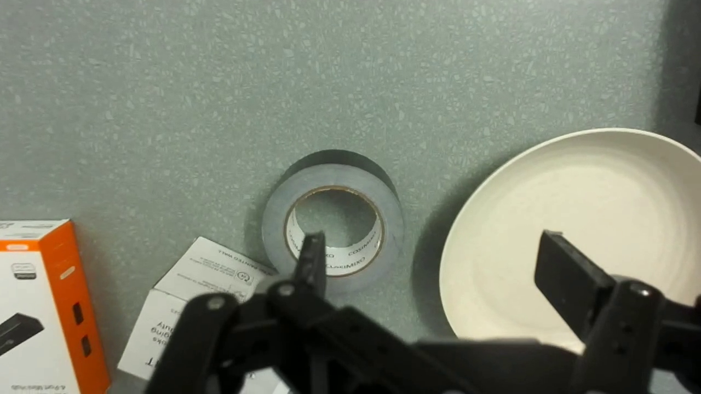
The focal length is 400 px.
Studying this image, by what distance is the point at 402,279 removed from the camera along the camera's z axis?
398mm

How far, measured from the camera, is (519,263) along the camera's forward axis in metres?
0.38

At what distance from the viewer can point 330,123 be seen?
346mm

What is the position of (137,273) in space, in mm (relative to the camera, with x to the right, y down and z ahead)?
(-211, 73, 395)

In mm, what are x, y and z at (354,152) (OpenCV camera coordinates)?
(2, -40, 353)

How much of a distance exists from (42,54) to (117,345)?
28.9 cm

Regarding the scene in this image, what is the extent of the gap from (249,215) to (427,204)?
166mm

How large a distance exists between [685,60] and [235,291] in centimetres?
41.4

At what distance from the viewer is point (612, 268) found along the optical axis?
1.263 ft

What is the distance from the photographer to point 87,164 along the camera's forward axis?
35.8cm

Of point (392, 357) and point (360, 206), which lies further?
point (360, 206)

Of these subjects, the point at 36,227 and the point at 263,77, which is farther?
the point at 36,227

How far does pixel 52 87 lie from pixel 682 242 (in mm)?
568

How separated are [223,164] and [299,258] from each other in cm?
24.8

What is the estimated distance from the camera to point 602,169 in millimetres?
352

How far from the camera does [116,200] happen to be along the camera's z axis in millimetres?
369

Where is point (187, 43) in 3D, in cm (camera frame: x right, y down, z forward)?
(-13.3, -12.5, 32.3)

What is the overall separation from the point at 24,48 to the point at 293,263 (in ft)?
0.91

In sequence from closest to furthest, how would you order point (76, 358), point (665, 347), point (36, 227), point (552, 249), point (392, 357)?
point (392, 357), point (665, 347), point (552, 249), point (36, 227), point (76, 358)

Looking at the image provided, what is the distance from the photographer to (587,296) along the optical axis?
0.418ft

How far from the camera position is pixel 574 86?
1.096 feet

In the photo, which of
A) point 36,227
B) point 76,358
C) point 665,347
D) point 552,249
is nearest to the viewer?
point 665,347

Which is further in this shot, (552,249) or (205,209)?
(205,209)
